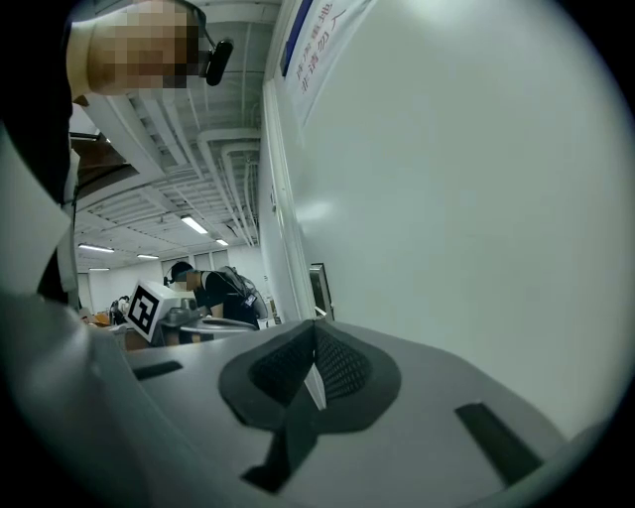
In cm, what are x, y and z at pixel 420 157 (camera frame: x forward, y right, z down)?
(10.7, 9.2, -8.3)

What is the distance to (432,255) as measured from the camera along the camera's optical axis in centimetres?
11.8

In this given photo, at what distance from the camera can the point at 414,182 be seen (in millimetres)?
120

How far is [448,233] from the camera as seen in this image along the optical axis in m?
0.101

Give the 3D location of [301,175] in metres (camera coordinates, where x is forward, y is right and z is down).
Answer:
(0.379, -0.044, -0.200)

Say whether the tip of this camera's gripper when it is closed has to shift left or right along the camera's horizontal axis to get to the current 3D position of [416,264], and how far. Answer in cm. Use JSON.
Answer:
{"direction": "right", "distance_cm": 10.7}

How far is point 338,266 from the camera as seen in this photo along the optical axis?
0.285m

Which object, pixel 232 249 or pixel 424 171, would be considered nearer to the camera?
pixel 424 171

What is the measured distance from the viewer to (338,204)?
0.246 meters

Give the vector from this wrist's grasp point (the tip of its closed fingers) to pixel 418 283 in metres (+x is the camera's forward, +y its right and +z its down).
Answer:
(0.029, 0.111, -0.018)

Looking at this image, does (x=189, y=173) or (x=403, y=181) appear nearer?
(x=403, y=181)

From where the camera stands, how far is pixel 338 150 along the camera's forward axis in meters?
0.211

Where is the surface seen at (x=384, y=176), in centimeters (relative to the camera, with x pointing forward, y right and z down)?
(14.9, 7.4, -8.1)

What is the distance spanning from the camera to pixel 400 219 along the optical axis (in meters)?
0.144

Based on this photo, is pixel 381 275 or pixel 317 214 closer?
pixel 381 275

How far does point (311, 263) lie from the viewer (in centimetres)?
41.8

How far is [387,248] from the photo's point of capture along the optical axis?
6.64 inches

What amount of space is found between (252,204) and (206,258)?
11.692 ft

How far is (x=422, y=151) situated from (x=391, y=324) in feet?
0.668

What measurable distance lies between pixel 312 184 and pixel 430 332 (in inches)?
13.31

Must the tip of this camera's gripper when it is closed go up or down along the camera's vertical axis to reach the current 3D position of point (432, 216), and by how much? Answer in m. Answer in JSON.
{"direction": "up", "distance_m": 0.082}

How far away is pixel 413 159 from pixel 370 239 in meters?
0.108

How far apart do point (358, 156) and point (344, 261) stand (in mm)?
168

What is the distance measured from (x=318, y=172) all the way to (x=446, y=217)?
9.84 inches

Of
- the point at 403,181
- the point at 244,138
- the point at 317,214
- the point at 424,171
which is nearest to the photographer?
the point at 424,171

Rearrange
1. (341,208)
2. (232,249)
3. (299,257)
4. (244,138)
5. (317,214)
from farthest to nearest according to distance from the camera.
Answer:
(232,249), (244,138), (299,257), (317,214), (341,208)

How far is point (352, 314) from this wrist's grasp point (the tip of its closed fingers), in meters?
0.187
